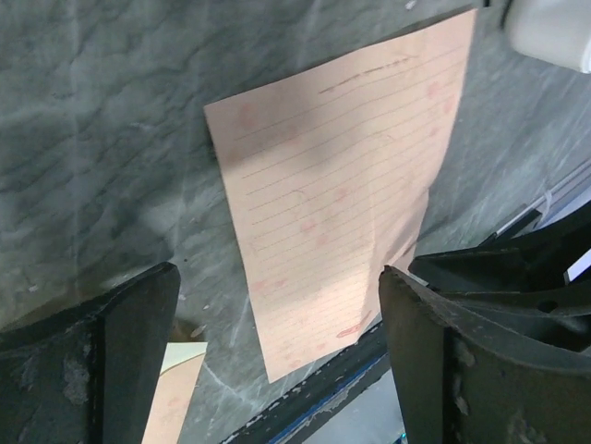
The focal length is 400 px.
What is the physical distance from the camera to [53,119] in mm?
105

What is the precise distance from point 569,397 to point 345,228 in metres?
0.176

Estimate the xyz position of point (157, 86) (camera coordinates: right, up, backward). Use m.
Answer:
(-0.041, 0.040, -0.117)

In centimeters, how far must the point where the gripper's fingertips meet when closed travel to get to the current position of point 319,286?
9.3

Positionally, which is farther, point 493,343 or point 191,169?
point 191,169

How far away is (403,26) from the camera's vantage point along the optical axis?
0.166m

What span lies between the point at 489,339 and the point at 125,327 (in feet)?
0.284

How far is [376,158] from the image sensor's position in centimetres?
20.4

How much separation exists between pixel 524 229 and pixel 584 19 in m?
0.308

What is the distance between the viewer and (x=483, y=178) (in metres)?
0.310

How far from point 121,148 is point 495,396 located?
0.375ft

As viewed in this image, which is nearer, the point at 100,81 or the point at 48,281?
the point at 100,81

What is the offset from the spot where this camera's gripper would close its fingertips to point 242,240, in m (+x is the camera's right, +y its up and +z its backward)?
(-0.016, 0.011, -0.023)

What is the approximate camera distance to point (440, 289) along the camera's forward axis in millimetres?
272

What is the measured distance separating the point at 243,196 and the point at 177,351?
85mm

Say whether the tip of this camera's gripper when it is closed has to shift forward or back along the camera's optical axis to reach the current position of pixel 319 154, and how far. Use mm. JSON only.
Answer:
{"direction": "forward", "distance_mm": 28}

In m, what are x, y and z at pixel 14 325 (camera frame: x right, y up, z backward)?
(-0.094, -0.034, -0.131)

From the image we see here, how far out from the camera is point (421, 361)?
0.331 feet

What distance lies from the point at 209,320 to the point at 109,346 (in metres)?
0.102

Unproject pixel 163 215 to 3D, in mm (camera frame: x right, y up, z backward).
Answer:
(-48, 2, -144)

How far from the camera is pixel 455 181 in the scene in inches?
11.04

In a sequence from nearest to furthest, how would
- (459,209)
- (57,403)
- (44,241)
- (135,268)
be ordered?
1. (57,403)
2. (44,241)
3. (135,268)
4. (459,209)

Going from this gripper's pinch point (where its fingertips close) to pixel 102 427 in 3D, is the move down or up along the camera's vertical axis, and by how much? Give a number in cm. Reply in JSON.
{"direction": "down", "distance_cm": 2.9}

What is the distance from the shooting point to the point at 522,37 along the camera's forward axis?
19.8 cm

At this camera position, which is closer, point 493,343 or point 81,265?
point 493,343

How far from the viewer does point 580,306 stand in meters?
0.184

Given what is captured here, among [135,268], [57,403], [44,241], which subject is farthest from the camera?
[135,268]
